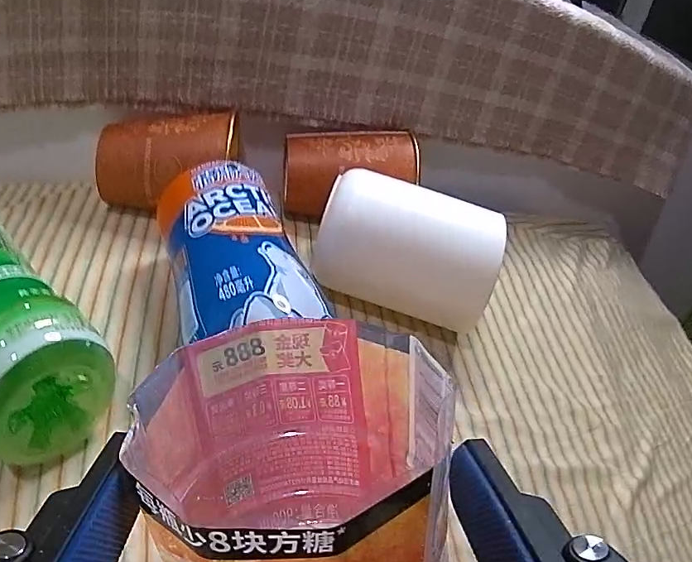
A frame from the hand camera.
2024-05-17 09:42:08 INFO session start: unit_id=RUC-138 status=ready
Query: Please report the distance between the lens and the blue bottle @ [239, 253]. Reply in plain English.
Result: The scene depth at the blue bottle @ [239, 253] is 21.2cm.
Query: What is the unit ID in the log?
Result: The unit ID is RUC-138.
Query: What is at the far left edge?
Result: A green plastic bottle
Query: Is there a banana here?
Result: No, there is no banana in view.
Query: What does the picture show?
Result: A gripper is at a clear plastic container with an orange and pink label, with bottles, brown paper cups and a white cylinder lying on a striped cloth.
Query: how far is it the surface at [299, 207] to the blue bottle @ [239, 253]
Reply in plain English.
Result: The segment joining the surface at [299, 207] and the blue bottle @ [239, 253] has a length of 12.4cm.
